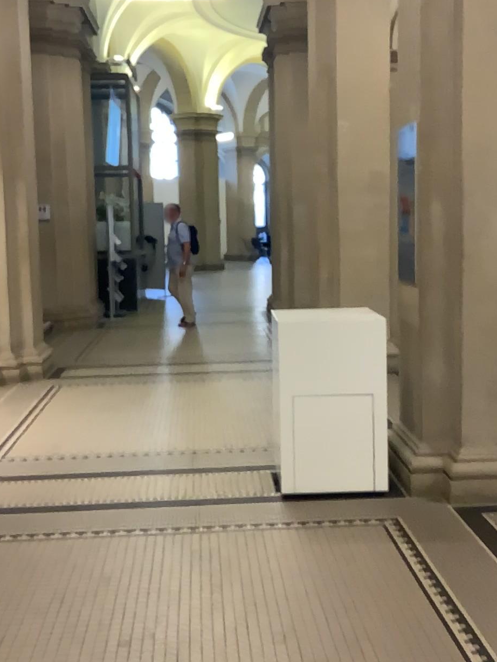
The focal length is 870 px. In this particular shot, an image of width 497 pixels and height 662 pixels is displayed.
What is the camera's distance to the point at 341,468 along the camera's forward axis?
4809 mm

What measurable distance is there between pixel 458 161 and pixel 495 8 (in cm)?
82

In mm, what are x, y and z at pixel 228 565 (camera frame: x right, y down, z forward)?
(-90, 1047, 3932)

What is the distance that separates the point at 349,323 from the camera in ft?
15.8

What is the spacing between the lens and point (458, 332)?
15.7 ft

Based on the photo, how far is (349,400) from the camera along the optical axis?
15.6 ft

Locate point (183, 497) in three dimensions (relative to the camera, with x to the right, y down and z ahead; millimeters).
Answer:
(-356, 915, 4835)

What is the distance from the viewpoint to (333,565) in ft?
12.8

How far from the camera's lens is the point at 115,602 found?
3580mm

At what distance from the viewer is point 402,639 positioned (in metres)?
3.24

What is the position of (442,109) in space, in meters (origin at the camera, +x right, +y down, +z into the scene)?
(1.06, -1.21, 4.69)

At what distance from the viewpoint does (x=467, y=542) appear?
4162 millimetres

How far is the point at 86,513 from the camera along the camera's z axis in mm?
4612
